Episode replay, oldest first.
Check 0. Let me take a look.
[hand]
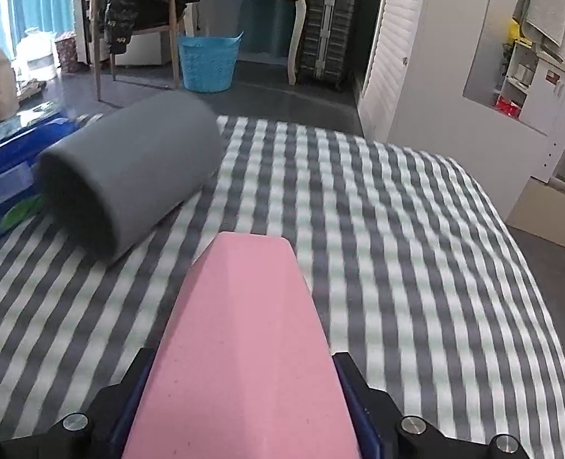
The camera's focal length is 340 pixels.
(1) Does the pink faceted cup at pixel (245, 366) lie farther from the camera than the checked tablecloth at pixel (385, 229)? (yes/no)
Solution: no
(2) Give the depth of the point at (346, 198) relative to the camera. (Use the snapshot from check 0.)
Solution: 245 mm
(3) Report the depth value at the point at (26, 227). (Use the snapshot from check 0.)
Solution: 183 mm
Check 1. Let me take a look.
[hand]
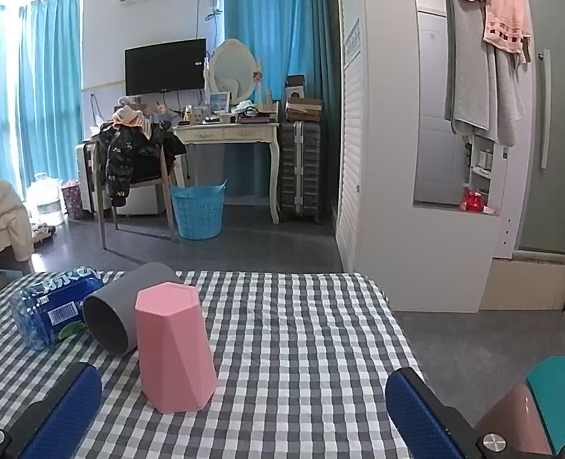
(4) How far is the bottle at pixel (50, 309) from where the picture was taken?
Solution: 291 mm
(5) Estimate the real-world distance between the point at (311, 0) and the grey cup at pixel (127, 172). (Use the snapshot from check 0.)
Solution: 2107 mm
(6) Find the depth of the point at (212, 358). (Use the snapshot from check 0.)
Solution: 79 mm
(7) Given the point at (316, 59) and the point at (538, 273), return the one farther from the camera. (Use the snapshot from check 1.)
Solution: the point at (316, 59)
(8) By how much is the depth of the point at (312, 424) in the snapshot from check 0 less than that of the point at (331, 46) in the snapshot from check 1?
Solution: 2287 mm
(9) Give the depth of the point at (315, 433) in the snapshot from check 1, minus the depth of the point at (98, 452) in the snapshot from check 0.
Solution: 175 mm
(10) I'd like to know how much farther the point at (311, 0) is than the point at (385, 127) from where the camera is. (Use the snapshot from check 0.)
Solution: 578 mm
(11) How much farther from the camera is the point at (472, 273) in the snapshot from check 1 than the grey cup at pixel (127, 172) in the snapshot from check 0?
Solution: 1119 mm
